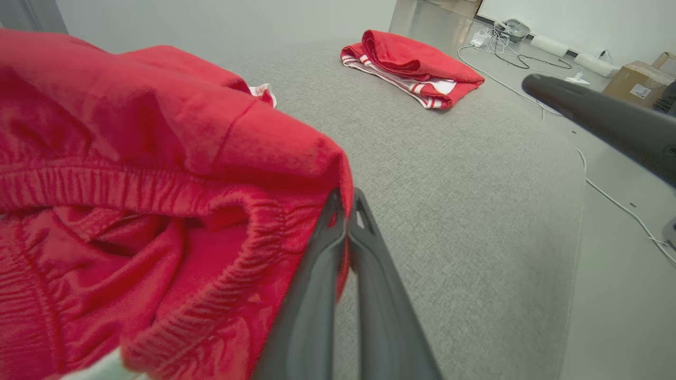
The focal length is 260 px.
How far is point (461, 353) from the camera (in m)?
0.138
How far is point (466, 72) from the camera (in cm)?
41.6
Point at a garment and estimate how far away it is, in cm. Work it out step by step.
Position in the image: (435, 78)
Opposite edges: (361, 42), (463, 95)
Apparent size = √((463 − 361)² + (95 − 42)²) = 115 px
Actual size ≈ 16.7 cm
Distance from the camera = focal length × actual size / apparent size = 260 × 16.7 / 115 = 37.8 cm
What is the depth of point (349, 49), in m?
0.372
